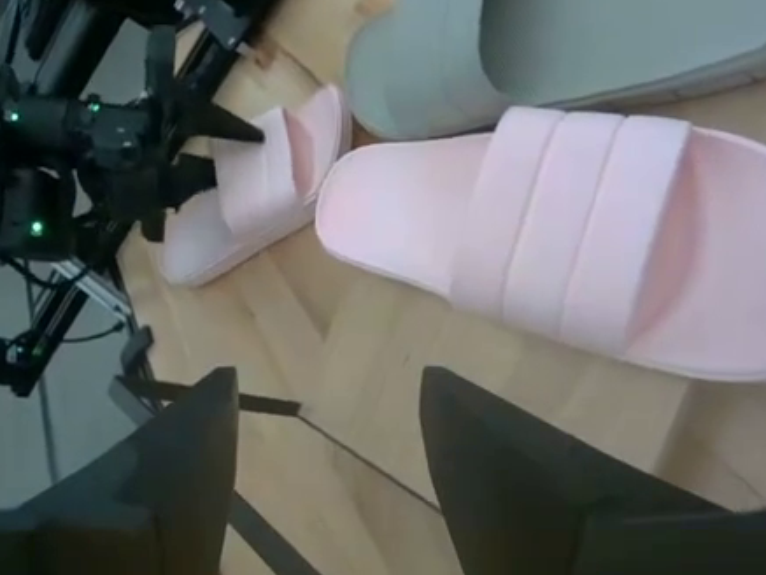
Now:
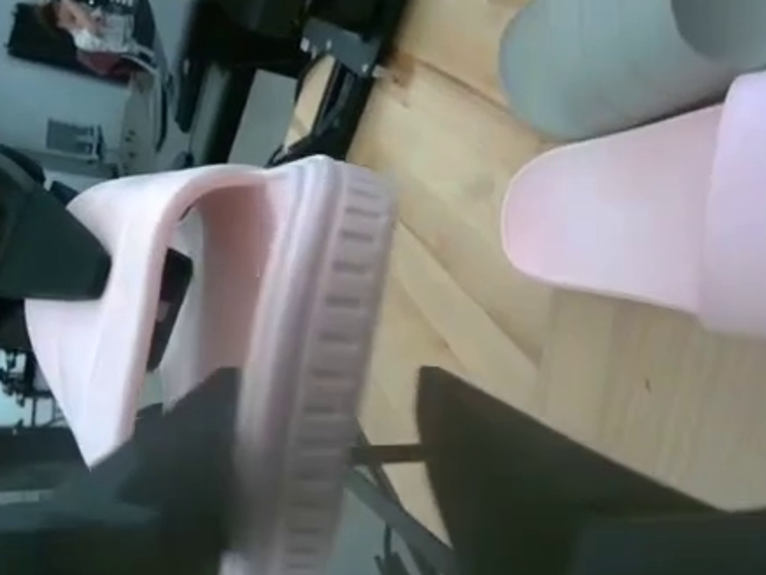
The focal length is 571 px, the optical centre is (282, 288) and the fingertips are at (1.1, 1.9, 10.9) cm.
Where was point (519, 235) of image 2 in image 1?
[333, 217]
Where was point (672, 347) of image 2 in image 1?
[429, 328]
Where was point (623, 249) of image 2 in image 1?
[406, 237]
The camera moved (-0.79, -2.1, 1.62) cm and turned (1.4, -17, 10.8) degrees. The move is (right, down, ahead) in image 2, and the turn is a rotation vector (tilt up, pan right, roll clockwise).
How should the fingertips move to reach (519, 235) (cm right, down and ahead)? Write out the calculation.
In image 1: (333, 217)
Lens distortion: small
Without the rotation = (333, 217) rotated by (-1.4, 17, -10.8) degrees = (498, 201)
Shift in y = 201 - 235 = -34 px
Pixels from centre = 201 - 288 = -87 px
Depth = (focal length · move down - pixels from centre · move ahead) / shift = (571 · (-2.1) - (-87) · 1.62) / (-34) = (-1199.1 - (-140.94)) / (-34) = -1058.16 / (-34) = 31.1 cm
Right of the camera = (x - centre x) · depth / focal length = (519 - 282) · 31.1 / 571 = 12.9 cm
Down from the camera = (y - centre y) · depth / focal length = (235 - 288) · 31.1 / 571 = -2.9 cm
Offset = (right, down, depth) - fingertips = (12.9, -2.9, 31.1) - (1.1, 1.9, 10.9) = (11.8, -4.8, 20.2) cm
Between the fingers? no
